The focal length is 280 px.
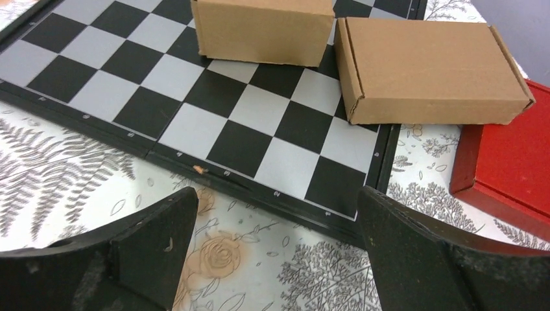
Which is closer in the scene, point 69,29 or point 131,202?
point 131,202

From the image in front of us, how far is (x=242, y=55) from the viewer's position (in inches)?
8.59

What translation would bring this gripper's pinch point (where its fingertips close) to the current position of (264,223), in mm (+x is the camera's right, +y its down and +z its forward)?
(-8, 27, 46)

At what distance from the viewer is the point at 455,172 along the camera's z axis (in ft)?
0.731

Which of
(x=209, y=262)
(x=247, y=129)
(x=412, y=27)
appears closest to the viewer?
(x=209, y=262)

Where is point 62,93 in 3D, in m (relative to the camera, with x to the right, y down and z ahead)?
(-0.155, -0.047, 0.200)

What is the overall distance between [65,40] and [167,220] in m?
0.205

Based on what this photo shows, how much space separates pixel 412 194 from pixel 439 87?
0.081m

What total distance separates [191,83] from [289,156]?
0.094m

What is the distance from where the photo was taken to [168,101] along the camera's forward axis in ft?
0.675

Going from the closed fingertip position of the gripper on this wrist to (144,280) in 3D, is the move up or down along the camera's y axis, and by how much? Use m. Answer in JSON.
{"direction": "down", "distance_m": 0.022}

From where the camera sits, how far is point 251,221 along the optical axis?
0.639ft

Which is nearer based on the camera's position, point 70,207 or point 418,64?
point 70,207

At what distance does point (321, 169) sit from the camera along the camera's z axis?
194mm

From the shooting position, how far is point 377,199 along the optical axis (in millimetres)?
121

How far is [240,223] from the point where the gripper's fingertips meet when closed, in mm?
57

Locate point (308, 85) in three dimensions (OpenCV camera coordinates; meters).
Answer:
(0.025, -0.059, 0.224)

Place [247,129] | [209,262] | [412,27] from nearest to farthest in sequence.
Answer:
[209,262], [247,129], [412,27]

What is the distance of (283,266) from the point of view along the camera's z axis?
184 mm

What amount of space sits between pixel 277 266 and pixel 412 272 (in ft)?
0.363

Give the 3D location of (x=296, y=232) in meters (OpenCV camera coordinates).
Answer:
(0.013, 0.051, 0.195)

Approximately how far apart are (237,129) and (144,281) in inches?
4.96

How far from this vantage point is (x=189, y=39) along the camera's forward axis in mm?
233

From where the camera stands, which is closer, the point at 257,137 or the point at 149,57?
the point at 257,137

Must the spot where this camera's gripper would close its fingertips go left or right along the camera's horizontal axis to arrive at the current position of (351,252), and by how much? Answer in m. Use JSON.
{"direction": "right", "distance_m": 0.052}

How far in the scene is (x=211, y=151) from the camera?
19.2cm

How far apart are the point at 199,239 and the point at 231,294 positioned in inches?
1.60
